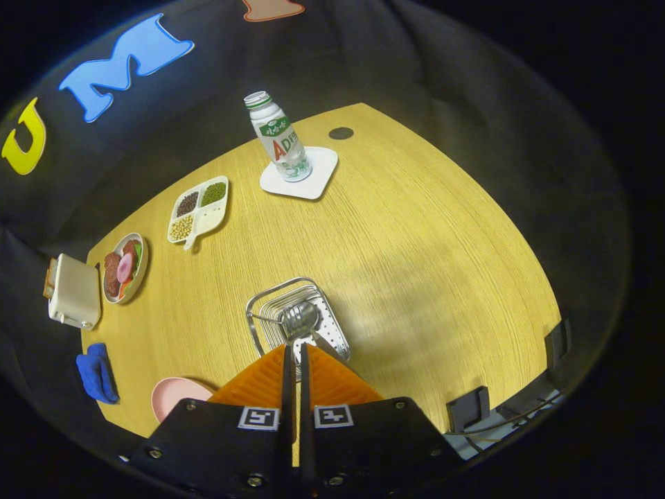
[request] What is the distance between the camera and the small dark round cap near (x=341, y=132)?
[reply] Roughly 464mm from the viewpoint.
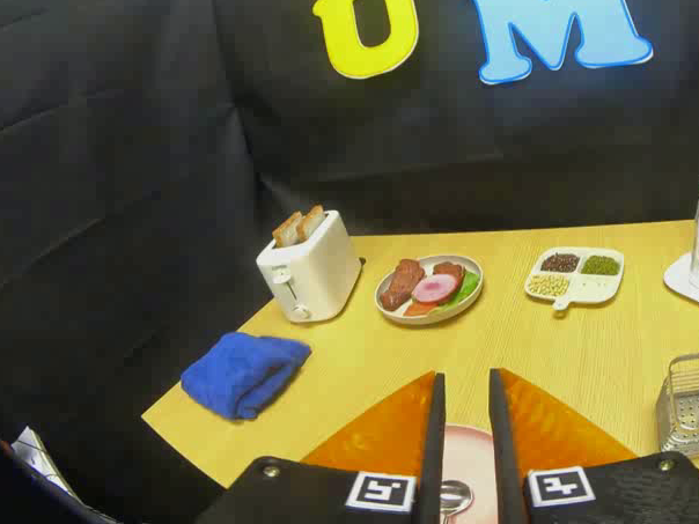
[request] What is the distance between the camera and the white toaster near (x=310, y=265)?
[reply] Roughly 646mm from the viewpoint.
